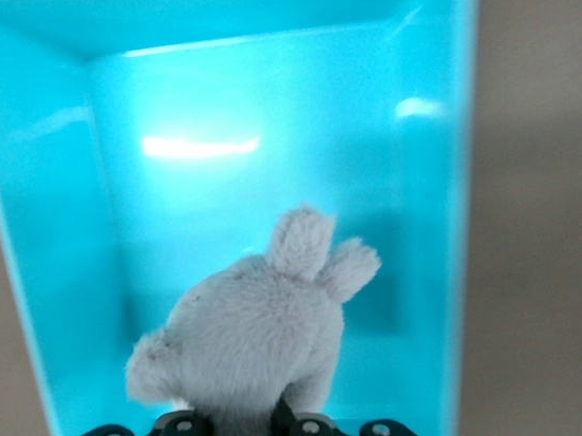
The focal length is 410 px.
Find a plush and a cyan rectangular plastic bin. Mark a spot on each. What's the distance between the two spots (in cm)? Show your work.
Plush: pixel (249, 340), depth ≈ 12.6 cm
Cyan rectangular plastic bin: pixel (151, 130), depth ≈ 29.6 cm
Gap in the image plane ≈ 14.1 cm
Depth gap = 29.6 - 12.6 = 17.0 cm
Distance = √(gap in the image plane² + depth gap²) = √(14.1² + 17.0²) = 22.1 cm
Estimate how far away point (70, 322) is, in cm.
26.8
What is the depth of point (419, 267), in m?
0.265
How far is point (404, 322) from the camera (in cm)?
30.7
